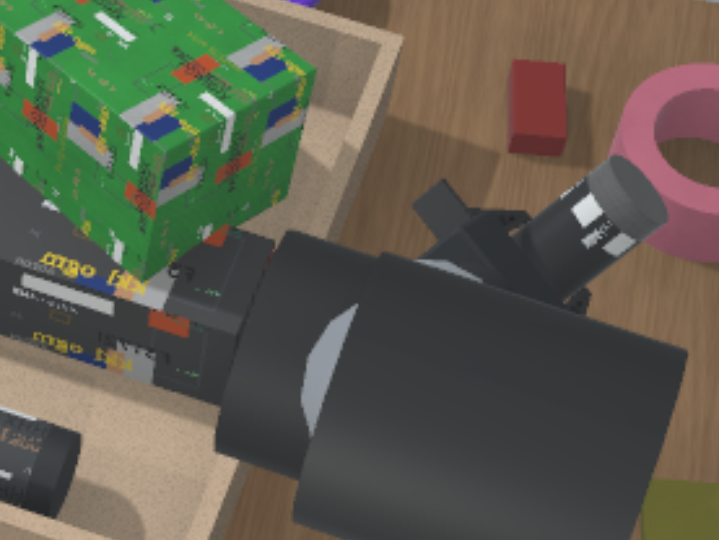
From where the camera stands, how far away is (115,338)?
1452mm

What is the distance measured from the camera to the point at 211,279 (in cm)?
143.7

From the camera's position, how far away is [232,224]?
146.9 cm

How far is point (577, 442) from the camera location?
0.850m

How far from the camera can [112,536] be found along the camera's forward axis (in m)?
1.419

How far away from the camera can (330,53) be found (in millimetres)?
1573

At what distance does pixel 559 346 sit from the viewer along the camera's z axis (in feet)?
2.840

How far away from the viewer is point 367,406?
0.853 m
